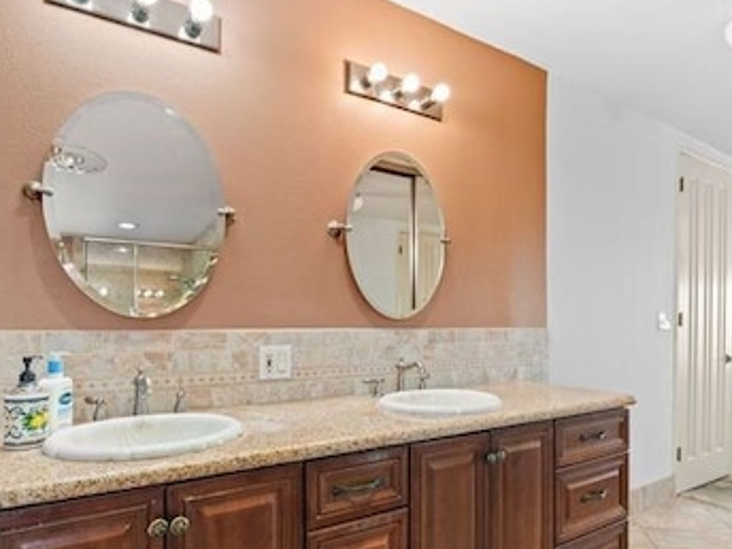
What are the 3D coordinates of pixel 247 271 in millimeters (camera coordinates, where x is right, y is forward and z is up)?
(-402, 1781, 2)

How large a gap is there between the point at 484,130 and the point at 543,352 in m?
1.13

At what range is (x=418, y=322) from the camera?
7.23 ft

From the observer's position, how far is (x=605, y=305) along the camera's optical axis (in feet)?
9.80

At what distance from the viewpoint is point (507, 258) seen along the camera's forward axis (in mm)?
2554

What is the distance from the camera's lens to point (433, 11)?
2.34 metres

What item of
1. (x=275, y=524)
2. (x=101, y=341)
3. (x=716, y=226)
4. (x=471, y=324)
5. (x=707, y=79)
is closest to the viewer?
(x=275, y=524)

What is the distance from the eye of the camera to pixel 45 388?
4.05 feet

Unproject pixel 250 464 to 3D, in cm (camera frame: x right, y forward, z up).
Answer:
(-26, 112, -43)

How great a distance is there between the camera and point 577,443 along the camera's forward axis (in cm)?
179

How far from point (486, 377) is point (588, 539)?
31.7 inches

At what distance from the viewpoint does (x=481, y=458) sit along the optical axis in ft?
5.03

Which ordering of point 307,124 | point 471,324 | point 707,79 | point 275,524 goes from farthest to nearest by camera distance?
point 707,79, point 471,324, point 307,124, point 275,524

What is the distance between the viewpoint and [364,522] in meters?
1.29

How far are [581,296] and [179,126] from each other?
2.22m

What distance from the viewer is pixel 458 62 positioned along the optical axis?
247 centimetres

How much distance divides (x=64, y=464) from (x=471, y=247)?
185cm

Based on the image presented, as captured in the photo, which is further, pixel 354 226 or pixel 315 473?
pixel 354 226

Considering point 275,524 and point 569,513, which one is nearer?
point 275,524

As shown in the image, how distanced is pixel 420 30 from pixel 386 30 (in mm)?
195

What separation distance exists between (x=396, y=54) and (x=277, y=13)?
548 millimetres

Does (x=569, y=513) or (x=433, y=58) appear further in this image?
(x=433, y=58)

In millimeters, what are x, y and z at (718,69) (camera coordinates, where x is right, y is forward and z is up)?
(1795, 2755, 1029)
